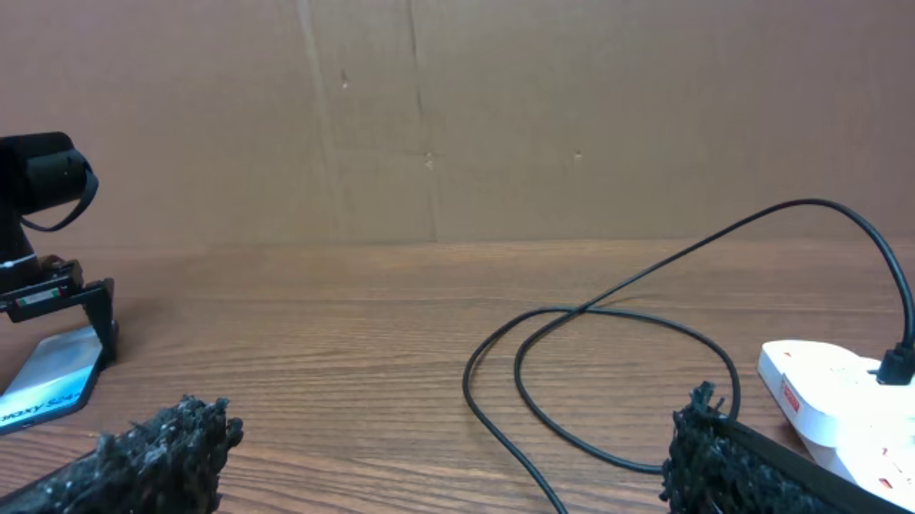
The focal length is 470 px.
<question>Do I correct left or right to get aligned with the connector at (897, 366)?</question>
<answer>right</answer>
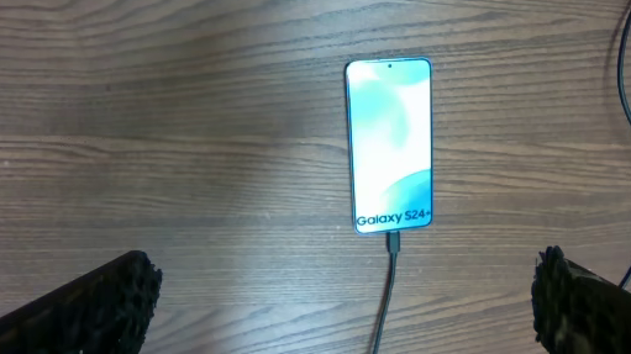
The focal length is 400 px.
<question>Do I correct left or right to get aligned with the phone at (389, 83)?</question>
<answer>right</answer>
